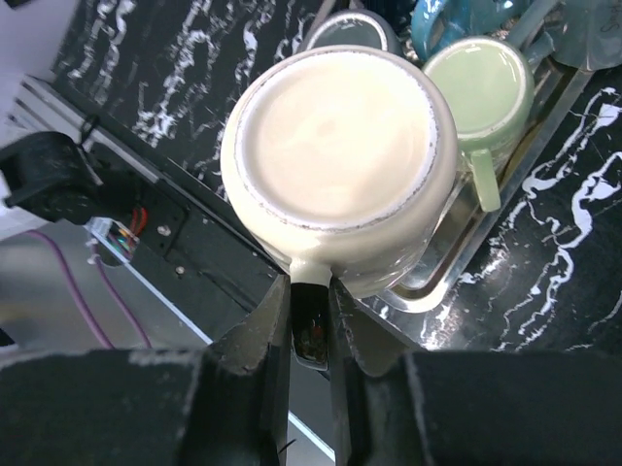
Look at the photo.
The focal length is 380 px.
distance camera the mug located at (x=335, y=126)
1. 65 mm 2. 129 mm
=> 2
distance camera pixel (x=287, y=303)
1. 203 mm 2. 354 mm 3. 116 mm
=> 3
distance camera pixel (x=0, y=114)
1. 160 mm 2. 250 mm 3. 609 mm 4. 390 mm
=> 3
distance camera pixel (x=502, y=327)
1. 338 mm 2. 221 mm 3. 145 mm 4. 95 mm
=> 1
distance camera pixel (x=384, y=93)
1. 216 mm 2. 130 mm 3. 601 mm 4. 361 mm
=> 2
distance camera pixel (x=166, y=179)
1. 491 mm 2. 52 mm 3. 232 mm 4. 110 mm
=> 1
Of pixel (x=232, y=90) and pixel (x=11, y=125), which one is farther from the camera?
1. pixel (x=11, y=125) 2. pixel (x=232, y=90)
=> 1
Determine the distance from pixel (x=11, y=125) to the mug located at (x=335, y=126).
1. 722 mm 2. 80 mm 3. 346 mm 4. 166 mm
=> 1
